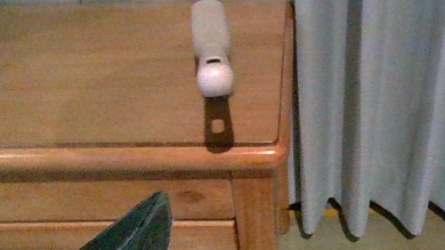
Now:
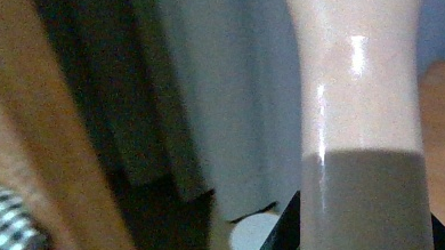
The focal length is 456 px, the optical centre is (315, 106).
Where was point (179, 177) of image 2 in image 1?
hidden
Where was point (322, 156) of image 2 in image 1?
out of view
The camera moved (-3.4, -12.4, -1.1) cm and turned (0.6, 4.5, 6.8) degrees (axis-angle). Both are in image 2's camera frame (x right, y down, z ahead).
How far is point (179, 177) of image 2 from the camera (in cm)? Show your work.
In image 1: hidden, so can't triangulate
Depth by eye: about 89.9 cm
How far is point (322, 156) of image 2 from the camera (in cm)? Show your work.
In image 1: out of view, so can't triangulate
Depth by eye: about 7.7 cm
